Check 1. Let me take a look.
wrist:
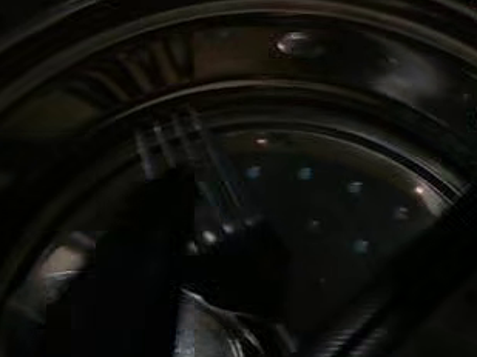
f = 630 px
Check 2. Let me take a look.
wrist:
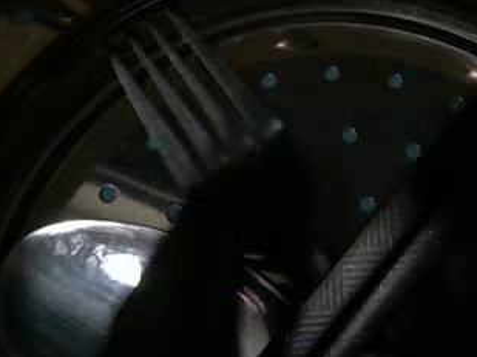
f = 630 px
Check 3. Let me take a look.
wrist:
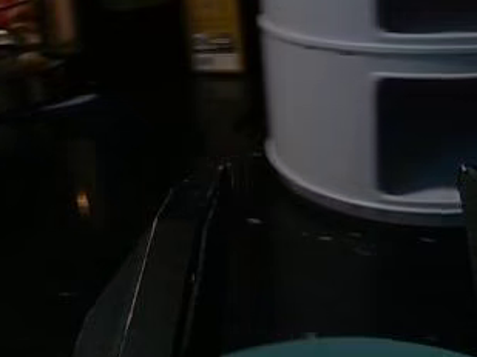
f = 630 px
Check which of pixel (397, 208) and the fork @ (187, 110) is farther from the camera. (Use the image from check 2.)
The fork @ (187, 110) is the farther one.
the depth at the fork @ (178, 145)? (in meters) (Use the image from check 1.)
Close to 0.167 meters.
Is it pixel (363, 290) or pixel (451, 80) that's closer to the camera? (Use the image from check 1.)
Looks like pixel (363, 290).
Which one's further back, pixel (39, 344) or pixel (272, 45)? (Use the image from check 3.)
I think pixel (272, 45).
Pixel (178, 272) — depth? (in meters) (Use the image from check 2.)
Looks like 0.088 meters.
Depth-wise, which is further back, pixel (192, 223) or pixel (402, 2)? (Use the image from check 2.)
It would be pixel (402, 2).
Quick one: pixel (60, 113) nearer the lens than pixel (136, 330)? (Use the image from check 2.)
nope
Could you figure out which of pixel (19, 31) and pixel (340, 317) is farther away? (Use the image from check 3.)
Pixel (19, 31) is deeper.
